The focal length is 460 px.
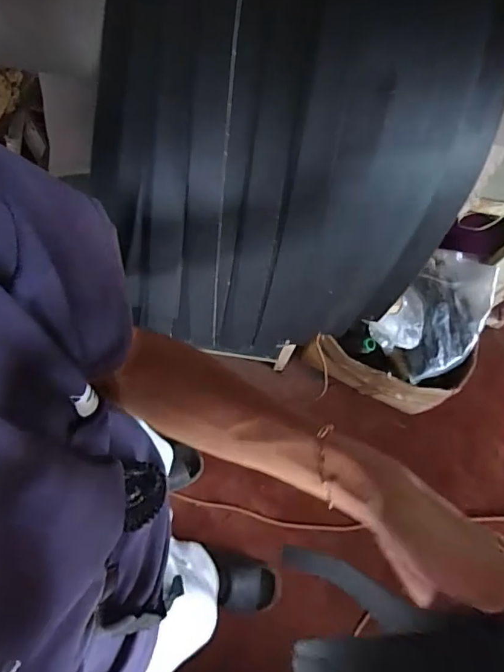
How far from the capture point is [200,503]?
4.686 ft

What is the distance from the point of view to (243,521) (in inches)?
55.69

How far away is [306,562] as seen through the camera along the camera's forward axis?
1.356m

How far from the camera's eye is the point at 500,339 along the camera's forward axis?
1.636 m

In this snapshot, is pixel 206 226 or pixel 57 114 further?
pixel 57 114

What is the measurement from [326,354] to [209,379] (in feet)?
3.137

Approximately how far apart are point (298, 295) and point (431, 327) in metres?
0.769

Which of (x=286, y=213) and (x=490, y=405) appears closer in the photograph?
(x=286, y=213)

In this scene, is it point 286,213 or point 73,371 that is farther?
point 286,213

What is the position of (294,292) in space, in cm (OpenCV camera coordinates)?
(5.0, -6.0, 57.5)

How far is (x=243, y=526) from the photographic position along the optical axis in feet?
4.625

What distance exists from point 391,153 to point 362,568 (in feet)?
3.966

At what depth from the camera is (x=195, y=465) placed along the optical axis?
1.444 meters

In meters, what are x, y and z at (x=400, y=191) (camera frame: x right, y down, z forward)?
(0.138, -0.139, 0.424)

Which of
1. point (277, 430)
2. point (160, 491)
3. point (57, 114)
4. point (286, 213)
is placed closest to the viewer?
point (277, 430)

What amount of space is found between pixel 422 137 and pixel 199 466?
1.237m

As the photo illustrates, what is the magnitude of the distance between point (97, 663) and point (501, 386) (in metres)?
1.526

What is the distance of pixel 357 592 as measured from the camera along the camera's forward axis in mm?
1317

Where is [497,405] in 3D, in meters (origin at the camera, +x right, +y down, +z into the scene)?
(0.788, 0.198, 1.645)

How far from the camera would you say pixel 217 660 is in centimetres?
143.1

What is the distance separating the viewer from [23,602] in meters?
0.260

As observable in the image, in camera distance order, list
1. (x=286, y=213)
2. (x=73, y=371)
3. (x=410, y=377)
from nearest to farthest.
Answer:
1. (x=73, y=371)
2. (x=286, y=213)
3. (x=410, y=377)

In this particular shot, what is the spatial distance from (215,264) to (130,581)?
1.011 ft
